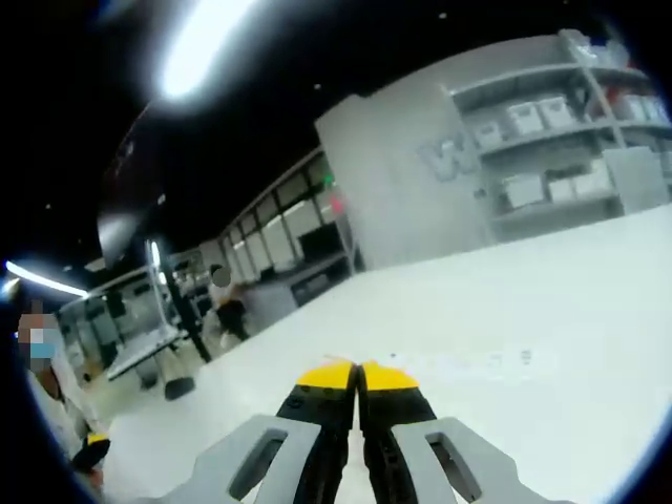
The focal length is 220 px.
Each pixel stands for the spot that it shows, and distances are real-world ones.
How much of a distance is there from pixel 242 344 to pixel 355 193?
2779mm

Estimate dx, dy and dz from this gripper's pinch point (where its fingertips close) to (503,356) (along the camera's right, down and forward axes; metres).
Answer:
(0.189, 0.070, 0.094)

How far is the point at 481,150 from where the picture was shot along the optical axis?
5.382 feet

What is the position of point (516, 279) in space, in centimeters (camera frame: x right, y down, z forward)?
(36.4, 4.2, 39.0)

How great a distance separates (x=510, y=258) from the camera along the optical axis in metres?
0.509

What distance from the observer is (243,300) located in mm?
2715

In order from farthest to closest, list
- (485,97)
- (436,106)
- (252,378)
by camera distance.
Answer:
(436,106), (485,97), (252,378)

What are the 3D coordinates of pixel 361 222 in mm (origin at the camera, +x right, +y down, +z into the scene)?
(166, -550, 3159)

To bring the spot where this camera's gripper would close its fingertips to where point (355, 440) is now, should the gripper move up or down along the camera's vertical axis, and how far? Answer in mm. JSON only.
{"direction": "down", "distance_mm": 147}

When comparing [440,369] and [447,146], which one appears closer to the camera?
[440,369]

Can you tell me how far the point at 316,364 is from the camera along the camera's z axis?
39.6 cm

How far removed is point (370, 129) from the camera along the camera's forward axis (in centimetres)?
269.7

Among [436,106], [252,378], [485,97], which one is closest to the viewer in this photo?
[252,378]

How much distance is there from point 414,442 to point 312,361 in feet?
1.342

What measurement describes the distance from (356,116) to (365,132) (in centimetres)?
32.2

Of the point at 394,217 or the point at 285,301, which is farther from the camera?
the point at 394,217

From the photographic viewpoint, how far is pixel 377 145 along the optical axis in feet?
8.954

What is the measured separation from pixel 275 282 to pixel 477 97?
291.2cm

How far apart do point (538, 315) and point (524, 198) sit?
84.73 inches

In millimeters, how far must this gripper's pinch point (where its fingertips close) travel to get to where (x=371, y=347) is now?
292

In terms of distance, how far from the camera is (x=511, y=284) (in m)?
0.385

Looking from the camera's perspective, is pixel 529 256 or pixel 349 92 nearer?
pixel 529 256

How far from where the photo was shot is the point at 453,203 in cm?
251.1

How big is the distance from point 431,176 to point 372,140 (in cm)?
94.7

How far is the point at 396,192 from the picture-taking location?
9.233 ft

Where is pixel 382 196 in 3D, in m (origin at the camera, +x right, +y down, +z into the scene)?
(0.439, -0.858, 2.904)

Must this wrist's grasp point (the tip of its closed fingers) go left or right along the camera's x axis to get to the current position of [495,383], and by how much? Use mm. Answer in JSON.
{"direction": "right", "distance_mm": 156}
